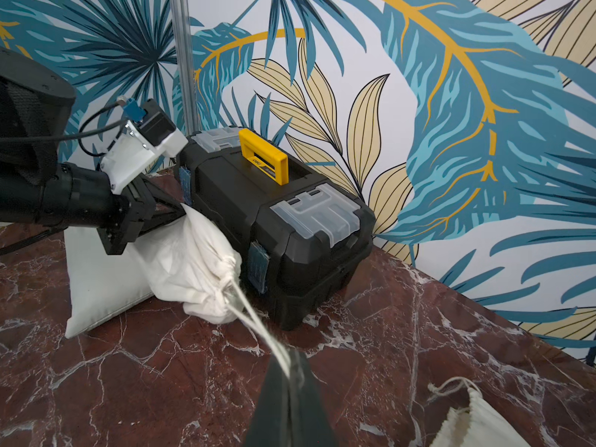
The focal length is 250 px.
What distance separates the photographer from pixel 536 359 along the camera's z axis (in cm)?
47.9

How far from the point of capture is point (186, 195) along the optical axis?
527 millimetres

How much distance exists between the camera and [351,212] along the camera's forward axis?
0.401 m

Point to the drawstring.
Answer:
(257, 321)

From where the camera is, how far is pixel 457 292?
567 mm

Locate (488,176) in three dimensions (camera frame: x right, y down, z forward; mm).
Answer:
(344, -79, 468)

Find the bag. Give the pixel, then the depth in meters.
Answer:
(192, 252), 0.330 meters

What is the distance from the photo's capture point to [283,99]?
2.040 ft

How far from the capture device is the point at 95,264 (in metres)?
0.395

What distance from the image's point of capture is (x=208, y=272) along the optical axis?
33.1cm

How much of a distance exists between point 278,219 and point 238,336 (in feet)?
0.657

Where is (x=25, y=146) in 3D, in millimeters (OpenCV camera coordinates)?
(-205, -54, 179)

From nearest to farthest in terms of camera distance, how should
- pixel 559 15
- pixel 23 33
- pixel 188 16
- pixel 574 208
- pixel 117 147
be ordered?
pixel 117 147 → pixel 559 15 → pixel 574 208 → pixel 23 33 → pixel 188 16

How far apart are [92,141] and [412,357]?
85.6cm

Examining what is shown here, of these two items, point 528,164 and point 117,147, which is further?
point 528,164

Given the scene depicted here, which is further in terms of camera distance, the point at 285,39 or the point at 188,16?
the point at 188,16

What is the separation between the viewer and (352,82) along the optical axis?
523mm

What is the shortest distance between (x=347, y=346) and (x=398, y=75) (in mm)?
467

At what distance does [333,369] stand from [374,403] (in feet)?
0.228
